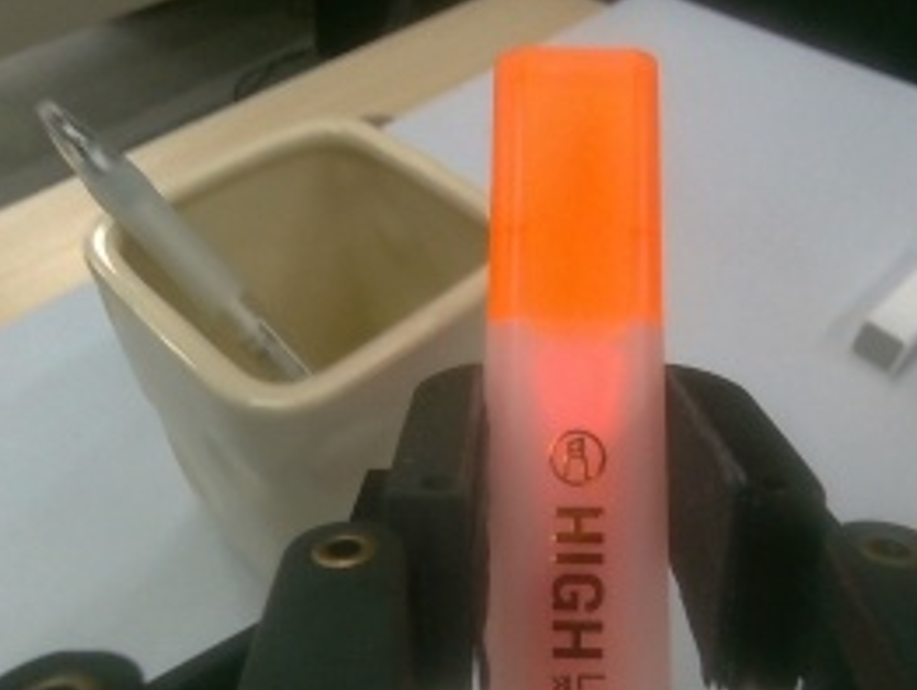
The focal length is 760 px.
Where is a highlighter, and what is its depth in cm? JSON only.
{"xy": [575, 667], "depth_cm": 7.7}
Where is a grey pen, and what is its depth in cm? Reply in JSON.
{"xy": [117, 180], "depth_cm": 16.3}
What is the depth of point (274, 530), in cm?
17.2
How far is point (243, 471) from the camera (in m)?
0.156
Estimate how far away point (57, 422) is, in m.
0.260
